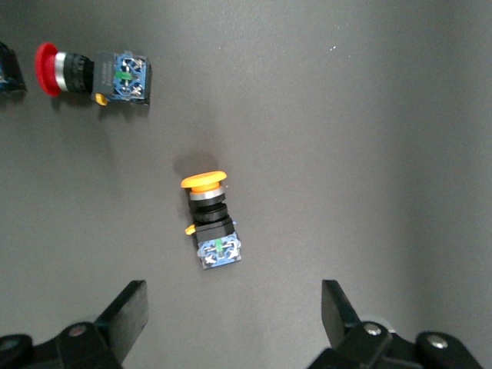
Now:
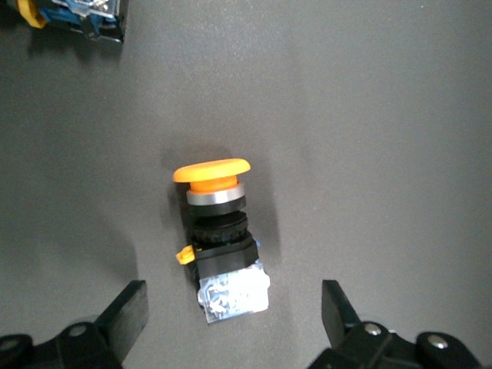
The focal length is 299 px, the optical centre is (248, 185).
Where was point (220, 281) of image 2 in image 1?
[210, 244]
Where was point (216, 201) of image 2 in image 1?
[206, 197]
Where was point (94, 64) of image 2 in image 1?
[134, 119]
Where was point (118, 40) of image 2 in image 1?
[146, 104]
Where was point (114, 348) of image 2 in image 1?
on the gripper
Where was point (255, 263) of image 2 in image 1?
[232, 233]
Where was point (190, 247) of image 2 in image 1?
[192, 225]
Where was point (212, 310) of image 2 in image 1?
[207, 262]
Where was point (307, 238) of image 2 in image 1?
[272, 219]
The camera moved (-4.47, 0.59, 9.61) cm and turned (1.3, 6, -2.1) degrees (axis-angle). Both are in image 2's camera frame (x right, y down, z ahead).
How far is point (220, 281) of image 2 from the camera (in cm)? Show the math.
Same point in image 1: (210, 244)
Lens distortion: small
With the camera's turn undone = (210, 244) rotated by (-1.3, -6, 2.1) degrees = (175, 250)
Shift in x = 175 - 220 = -45 px
Pixels from centre = 175 - 248 = -73 px
Depth = (focal length * move right - pixels from centre * move ahead) / shift = (299 * (-4.47) - (-73) * 9.61) / (-45) = (-1336.53 - (-701.53)) / (-45) = -635 / (-45) = 14.1 cm
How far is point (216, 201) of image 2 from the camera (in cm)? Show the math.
Same point in image 1: (206, 197)
Lens distortion: small
With the camera's turn undone = (206, 197) rotated by (-1.3, -6, 2.1) degrees = (173, 202)
Shift in x = 173 - 216 = -43 px
Pixels from centre = 173 - 248 = -75 px
Depth = (focal length * move right - pixels from centre * move ahead) / shift = (299 * (-4.47) - (-75) * 9.61) / (-43) = (-1336.53 - (-720.75)) / (-43) = -615.78 / (-43) = 14.3 cm
